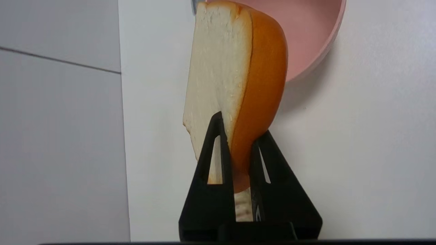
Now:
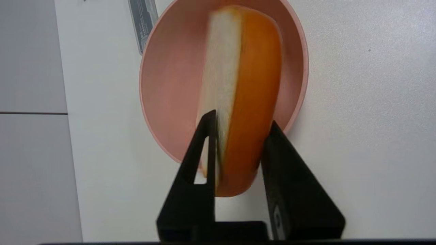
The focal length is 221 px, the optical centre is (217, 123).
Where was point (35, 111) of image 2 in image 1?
[97, 67]
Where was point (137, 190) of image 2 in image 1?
[180, 134]
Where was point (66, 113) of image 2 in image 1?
[120, 73]
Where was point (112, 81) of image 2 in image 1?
[164, 41]
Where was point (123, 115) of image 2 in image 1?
[172, 70]
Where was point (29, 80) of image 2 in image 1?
[94, 41]
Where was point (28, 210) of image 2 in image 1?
[88, 146]
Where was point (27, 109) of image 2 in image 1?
[92, 64]
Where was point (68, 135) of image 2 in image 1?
[120, 91]
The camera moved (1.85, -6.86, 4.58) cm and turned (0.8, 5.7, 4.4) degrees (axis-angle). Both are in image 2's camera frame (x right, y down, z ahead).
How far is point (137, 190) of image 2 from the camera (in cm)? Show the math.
In image 1: (180, 134)
Lens distortion: small
Without the rotation = (180, 134) rotated by (-0.8, -5.7, -4.4) degrees = (158, 141)
Disparity in y = 141 - 190 = -49 px
Pixels from centre = 141 - 123 = 18 px
Depth = (focal length · move down - pixels from centre · move ahead) / disparity = (221 · (-6.86) - 18 · 4.58) / (-49) = (-1516.06 - 82.44) / (-49) = -1598.5 / (-49) = 32.6 cm
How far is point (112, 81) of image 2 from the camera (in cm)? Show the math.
In image 1: (164, 41)
Lens distortion: small
Without the rotation = (164, 41) rotated by (-0.8, -5.7, -4.4) degrees = (134, 47)
Disparity in y = 47 - 81 = -34 px
Pixels from centre = 47 - 123 = -76 px
Depth = (focal length · move down - pixels from centre · move ahead) / disparity = (221 · (-6.86) - (-76) · 4.58) / (-34) = (-1516.06 - (-348.08)) / (-34) = -1167.98 / (-34) = 34.4 cm
